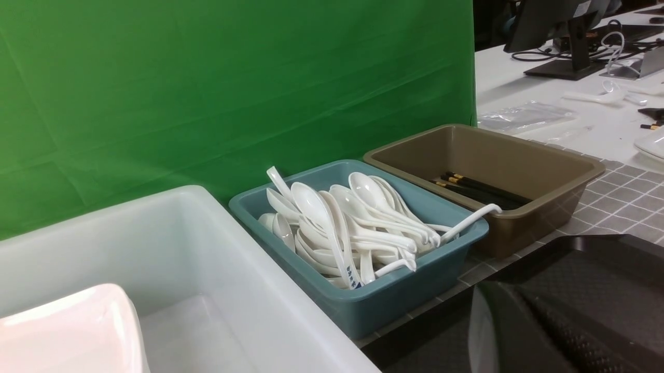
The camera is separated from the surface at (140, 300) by 589 millimeters.
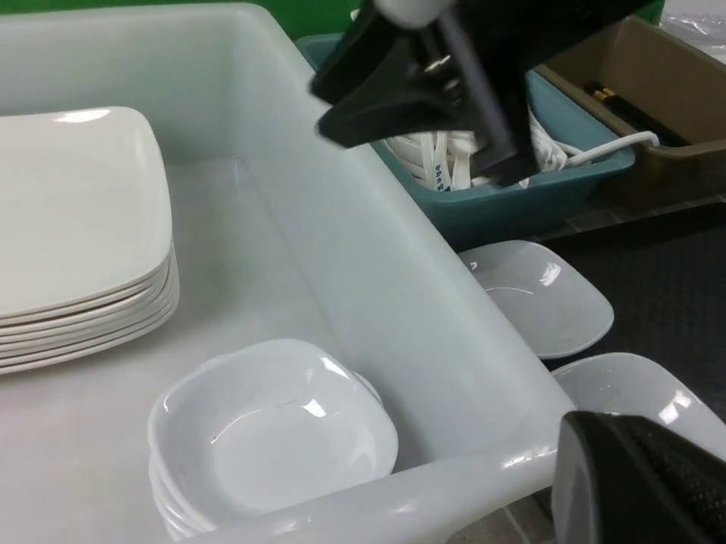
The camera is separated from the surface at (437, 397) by 396 millimeters.
